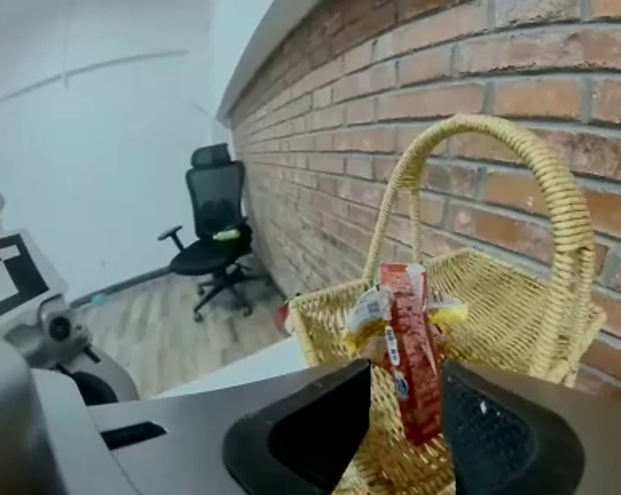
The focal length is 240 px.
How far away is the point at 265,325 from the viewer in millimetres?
1716

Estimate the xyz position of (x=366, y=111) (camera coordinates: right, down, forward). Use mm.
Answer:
(98, -277, 449)

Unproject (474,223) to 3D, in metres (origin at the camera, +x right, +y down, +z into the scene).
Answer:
(0.227, -0.035, 0.289)

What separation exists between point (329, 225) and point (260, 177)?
918mm

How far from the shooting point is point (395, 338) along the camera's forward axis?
10.6cm

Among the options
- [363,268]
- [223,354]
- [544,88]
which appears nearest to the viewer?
[544,88]

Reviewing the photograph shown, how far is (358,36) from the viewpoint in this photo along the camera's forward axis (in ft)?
1.34

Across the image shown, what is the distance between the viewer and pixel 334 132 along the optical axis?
1.924 feet

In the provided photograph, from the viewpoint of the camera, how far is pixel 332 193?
0.67 meters

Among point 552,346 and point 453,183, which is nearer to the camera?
point 552,346

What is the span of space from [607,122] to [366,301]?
0.934 ft

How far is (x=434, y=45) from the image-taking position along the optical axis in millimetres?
262

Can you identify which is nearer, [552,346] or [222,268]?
[552,346]

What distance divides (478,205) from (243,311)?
1.87m

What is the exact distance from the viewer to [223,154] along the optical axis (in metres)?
1.98

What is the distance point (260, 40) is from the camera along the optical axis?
67.3 centimetres

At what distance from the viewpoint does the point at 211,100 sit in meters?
2.25

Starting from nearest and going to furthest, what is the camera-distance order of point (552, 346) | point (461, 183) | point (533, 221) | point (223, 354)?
point (552, 346) → point (533, 221) → point (461, 183) → point (223, 354)

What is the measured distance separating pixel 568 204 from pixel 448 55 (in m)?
0.33

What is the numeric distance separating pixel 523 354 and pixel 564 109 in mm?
253

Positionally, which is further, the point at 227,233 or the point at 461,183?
the point at 227,233

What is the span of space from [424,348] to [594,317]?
0.458ft

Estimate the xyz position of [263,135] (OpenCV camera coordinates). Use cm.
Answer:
(-26.3, -57.0, 125.2)
